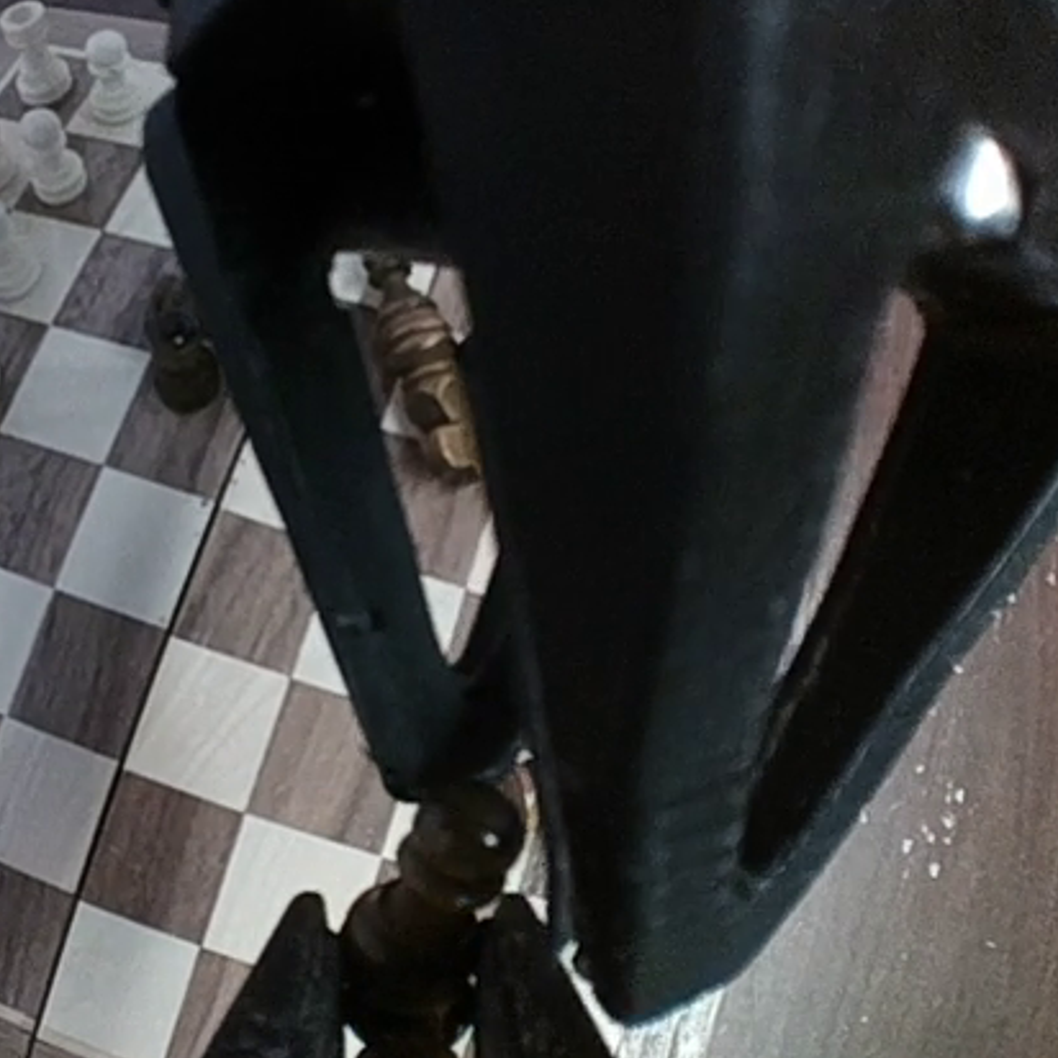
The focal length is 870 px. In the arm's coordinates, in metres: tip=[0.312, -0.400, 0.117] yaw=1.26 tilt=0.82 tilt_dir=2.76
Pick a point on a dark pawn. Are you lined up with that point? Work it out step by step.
Dark pawn: pixel (186, 371)
Where the gripper would land if lowered vertically: (411, 933)
Gap right in the picture ≈ -0.047 m
Gap up in the picture ≈ 0.109 m
Picture right, in the arm's axes = (cos(yaw), sin(yaw)) = (cos(1.26), sin(1.26)) = (0.306, 0.952)
Picture up, in the arm's axes = (-sin(yaw), cos(yaw)) = (-0.952, 0.306)
Move = gap right * picture right + gap up * picture up = -0.047 * (0.306, 0.952) + 0.109 * (-0.952, 0.306) = (-0.118, -0.011) m
New position = tip + move = (0.312, -0.400) + (-0.118, -0.011) = (0.194, -0.411) m
Length of the move = sqrt((-0.118)^2 + (-0.011)^2) = 0.119 m
Lined up (within 0.02 m)? 0.119 >= 0.02, so no
